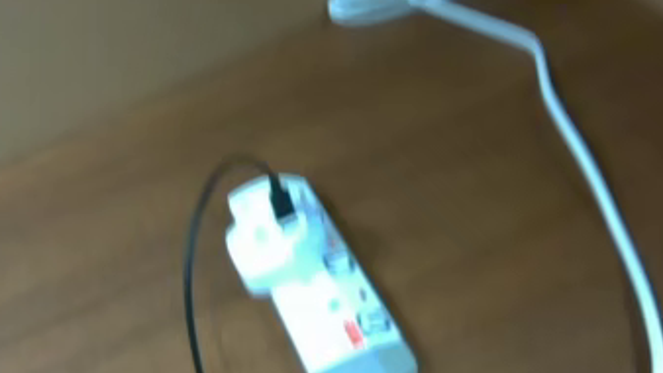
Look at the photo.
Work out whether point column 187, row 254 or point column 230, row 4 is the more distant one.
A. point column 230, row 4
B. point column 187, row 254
A
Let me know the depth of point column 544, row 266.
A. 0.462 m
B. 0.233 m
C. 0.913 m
A
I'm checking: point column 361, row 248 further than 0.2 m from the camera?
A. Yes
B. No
A
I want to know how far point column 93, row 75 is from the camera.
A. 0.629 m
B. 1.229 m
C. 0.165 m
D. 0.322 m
A
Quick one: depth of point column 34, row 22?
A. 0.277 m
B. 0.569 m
B
